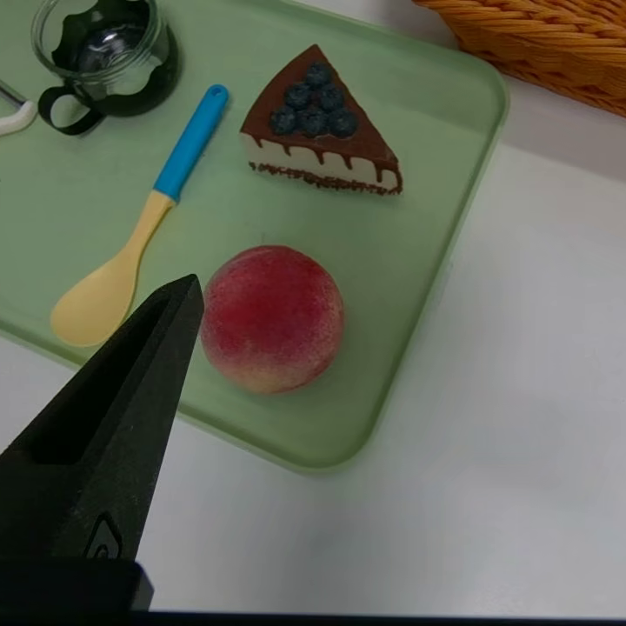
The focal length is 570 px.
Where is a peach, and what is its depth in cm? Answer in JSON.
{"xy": [271, 329], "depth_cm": 25.5}
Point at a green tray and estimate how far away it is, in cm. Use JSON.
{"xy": [24, 216], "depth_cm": 35.7}
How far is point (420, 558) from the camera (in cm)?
29.1
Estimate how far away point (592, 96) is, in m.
0.339
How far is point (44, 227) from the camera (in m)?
0.354
